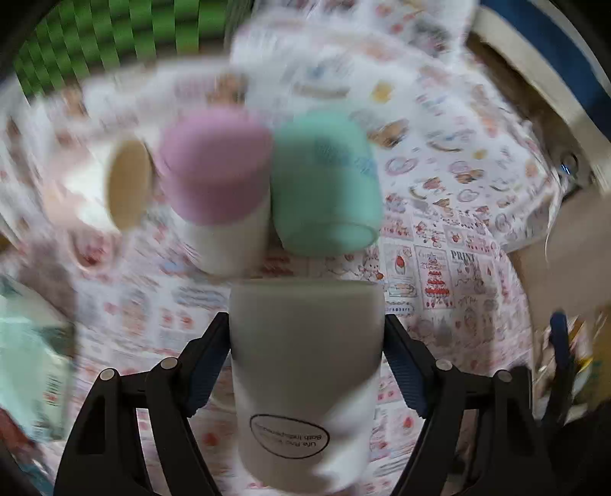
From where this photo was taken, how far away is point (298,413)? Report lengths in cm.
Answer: 8.2
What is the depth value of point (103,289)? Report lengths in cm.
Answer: 15.1
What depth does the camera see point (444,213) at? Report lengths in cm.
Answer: 28.0
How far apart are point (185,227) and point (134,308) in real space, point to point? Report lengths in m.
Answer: 0.096
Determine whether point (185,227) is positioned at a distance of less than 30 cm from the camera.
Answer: Yes.
